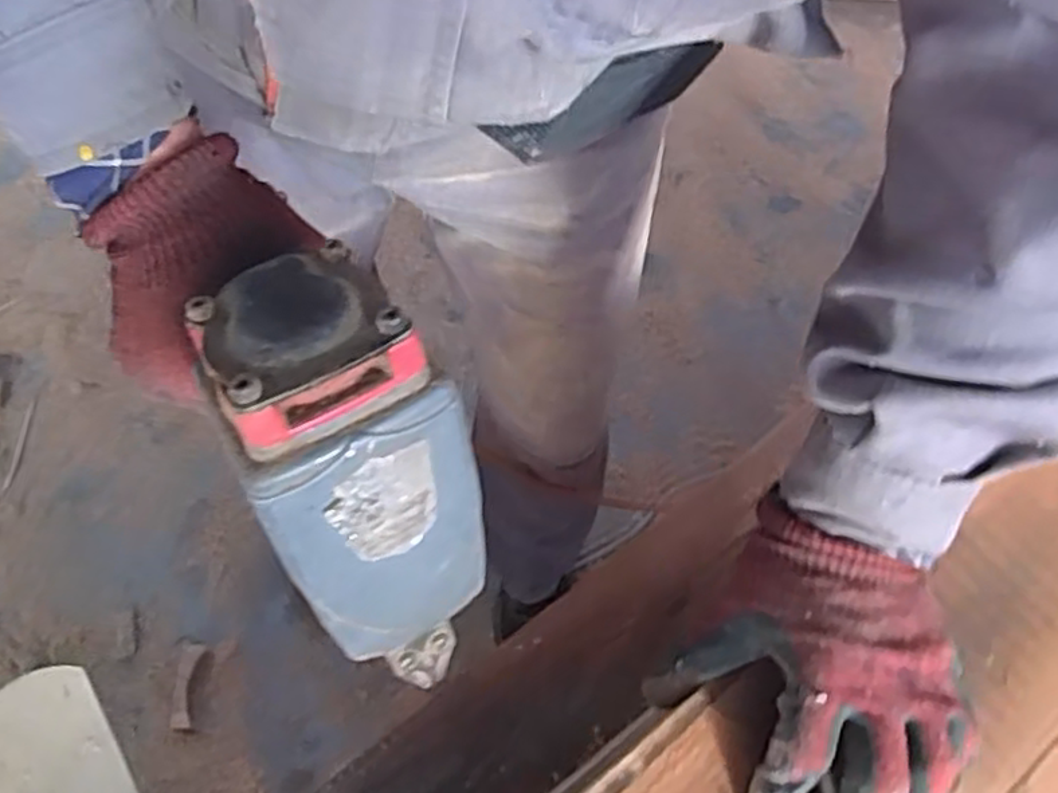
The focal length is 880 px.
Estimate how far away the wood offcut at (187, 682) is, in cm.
116.4
